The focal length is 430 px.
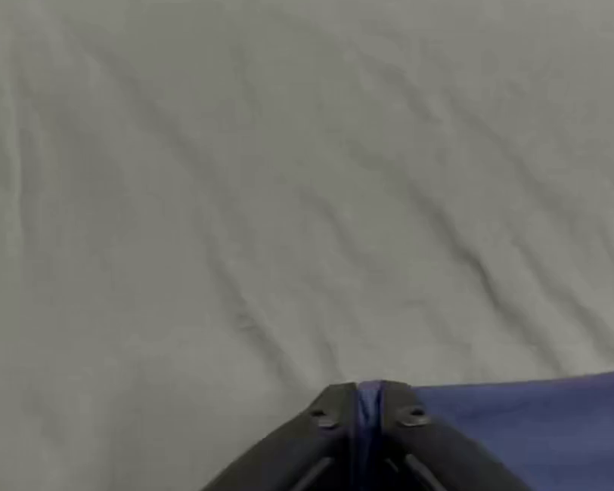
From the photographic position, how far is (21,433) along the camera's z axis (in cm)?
16.8

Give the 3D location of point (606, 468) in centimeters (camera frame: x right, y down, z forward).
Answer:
(9.9, 8.1, 11.2)

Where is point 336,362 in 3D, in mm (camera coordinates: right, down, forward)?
(12, 51, 184)

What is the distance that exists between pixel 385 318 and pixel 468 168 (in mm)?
107

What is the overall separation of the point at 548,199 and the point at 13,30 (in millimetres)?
525

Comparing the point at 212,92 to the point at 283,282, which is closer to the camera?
the point at 283,282

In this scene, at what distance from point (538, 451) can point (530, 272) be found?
105 millimetres

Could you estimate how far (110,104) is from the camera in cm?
27.8

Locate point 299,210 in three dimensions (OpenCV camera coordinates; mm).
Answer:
(-4, -18, 225)

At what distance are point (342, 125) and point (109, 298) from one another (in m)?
0.167

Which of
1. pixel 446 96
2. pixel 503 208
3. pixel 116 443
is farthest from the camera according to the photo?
pixel 446 96

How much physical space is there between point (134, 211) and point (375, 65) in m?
0.193

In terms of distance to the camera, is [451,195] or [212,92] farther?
[212,92]

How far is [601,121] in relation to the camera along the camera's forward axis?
0.828 feet

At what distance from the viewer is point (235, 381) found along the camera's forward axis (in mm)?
181

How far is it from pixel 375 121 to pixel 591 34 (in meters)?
0.264

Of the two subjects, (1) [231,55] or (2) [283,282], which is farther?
(1) [231,55]

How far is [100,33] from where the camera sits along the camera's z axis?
33.4 centimetres

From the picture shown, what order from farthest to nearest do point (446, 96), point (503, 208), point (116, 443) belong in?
point (446, 96) → point (503, 208) → point (116, 443)

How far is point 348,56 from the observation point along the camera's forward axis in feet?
0.968

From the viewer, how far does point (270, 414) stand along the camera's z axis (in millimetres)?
174

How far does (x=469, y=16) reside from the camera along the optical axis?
0.328m

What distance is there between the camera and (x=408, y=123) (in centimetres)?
25.7
